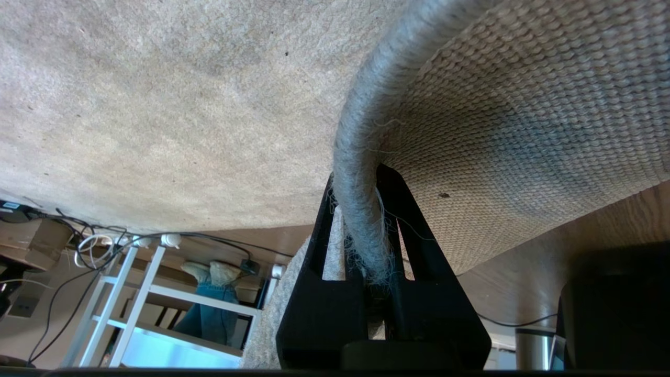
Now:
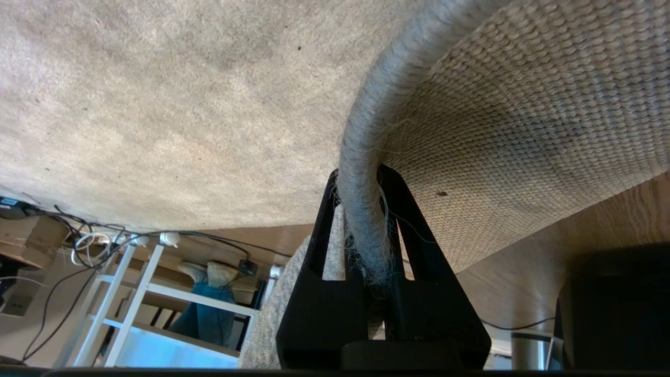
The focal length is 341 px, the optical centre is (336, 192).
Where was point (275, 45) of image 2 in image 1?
[262, 51]
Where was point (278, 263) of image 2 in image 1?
[279, 262]
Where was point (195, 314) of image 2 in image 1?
[198, 314]
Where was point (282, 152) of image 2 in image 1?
[276, 156]
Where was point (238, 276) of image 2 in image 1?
[241, 275]
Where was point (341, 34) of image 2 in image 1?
[328, 39]
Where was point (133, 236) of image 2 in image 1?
[135, 238]
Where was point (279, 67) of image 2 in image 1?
[267, 73]
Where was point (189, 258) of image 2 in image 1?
[192, 258]
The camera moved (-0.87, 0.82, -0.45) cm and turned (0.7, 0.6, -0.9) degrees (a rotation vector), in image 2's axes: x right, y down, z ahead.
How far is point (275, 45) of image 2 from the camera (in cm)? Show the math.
Match in image 1: (262, 51)
Lens distortion: small
With the camera's turn undone = (262, 51) rotated by (-0.7, -0.6, 0.9) degrees = (261, 54)
Disparity in x = 261 − 275 = -14 px
Pixels from centre = 261 − 336 = -75 px
Depth = (focal length × move right − pixels from centre × move ahead) ÷ disparity = (341 × (-0.87) − (-75) × (-0.45)) ÷ (-14) = (-296.67 − 33.75) ÷ (-14) = -330.42 ÷ (-14) = 23.6 cm
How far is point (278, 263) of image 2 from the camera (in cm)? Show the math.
Match in image 1: (279, 262)
Lens distortion: small
With the camera's turn undone = (279, 262) rotated by (-0.7, -0.6, 0.9) degrees = (274, 266)
Disparity in x = 274 − 278 = -4 px, too small to triangulate
Depth ≈ 106.4 cm
